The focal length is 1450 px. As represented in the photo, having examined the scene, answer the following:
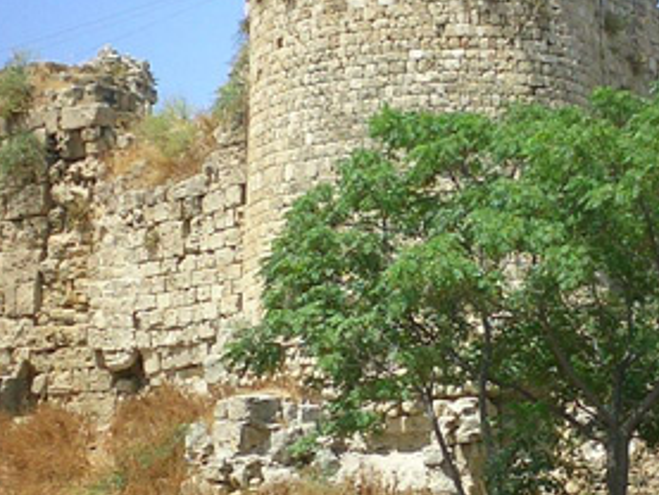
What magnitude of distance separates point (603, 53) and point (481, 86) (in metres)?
2.16

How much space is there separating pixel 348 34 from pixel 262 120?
1.33 m

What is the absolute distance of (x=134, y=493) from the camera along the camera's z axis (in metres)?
13.4

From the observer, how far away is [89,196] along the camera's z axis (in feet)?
58.5

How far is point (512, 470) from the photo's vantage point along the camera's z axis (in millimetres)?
10397

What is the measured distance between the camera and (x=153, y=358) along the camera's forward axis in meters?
16.6

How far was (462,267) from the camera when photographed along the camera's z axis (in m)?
9.83

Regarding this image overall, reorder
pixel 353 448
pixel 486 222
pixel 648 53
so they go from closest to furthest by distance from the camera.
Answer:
pixel 486 222
pixel 353 448
pixel 648 53

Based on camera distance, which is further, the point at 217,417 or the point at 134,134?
the point at 134,134

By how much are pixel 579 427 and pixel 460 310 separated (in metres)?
1.28

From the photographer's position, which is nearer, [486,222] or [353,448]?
[486,222]

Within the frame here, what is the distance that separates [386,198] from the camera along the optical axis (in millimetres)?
10850

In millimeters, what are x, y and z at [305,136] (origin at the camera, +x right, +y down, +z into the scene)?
(-233, -1105, 14572)

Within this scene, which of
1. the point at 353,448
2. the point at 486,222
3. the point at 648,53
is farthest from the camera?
the point at 648,53

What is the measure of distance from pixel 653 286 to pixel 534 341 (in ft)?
3.26

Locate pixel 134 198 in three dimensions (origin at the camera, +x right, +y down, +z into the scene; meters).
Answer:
(-2.27, -0.57, 17.22)

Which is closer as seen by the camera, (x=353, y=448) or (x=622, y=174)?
(x=622, y=174)

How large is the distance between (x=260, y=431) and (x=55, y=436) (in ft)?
11.8

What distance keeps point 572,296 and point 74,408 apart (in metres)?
7.52

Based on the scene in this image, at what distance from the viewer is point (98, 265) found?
17.4m

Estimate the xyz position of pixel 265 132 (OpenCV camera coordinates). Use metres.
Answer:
(-0.66, -1.19, 15.12)

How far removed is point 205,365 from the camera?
51.8 feet

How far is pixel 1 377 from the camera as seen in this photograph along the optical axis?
1705 cm
